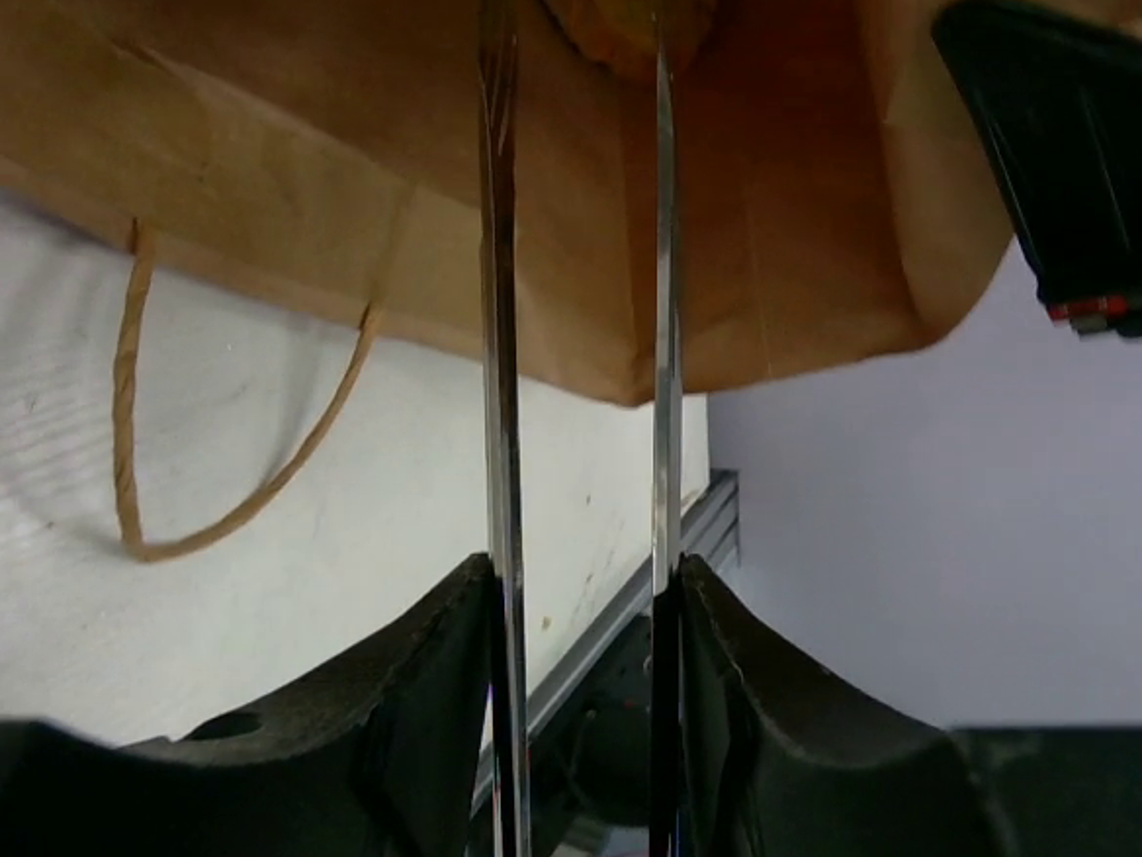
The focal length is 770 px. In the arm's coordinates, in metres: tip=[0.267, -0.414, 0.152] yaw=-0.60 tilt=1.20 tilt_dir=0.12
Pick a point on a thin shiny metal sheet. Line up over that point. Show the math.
Thin shiny metal sheet: pixel (505, 681)
Where the gripper would land: (142, 485)
Offset right in the image ≈ -0.026 m, ignoring height (the point only appears right of the landing spot because of the viewpoint)
Offset up in the image ≈ -0.012 m
Image right, in the arm's axes = (cos(yaw), sin(yaw)) = (cos(-0.60), sin(-0.60)) = (0.825, -0.565)
Image up, in the arm's axes = (-sin(yaw), cos(yaw)) = (0.565, 0.825)
Move = offset right × image right + offset up × image up = -0.026 × (0.825, -0.565) + (-0.012) × (0.565, 0.825) = (-0.028, 0.005) m
Goal = tip + move = (0.267, -0.414) + (-0.028, 0.005) = (0.239, -0.409) m
Distance to move = √((-0.028)² + 0.005²) = 0.028 m
Lined up already (within 0.02 m)? 0.028 ≥ 0.02, so no
